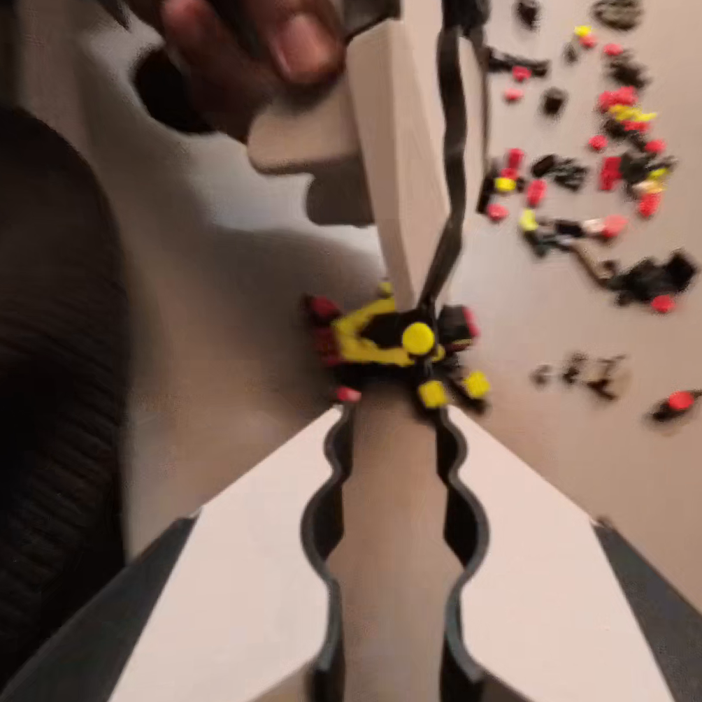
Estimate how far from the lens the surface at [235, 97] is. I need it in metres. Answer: About 0.211 m from the camera.
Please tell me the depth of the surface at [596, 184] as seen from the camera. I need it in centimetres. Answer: Its depth is about 31.5 cm.
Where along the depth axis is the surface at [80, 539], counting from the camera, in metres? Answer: The camera is 0.182 m from the surface at [80, 539].
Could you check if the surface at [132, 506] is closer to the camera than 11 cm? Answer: nope
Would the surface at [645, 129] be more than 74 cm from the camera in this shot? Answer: nope
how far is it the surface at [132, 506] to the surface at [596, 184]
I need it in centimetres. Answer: I get 27.9 cm.
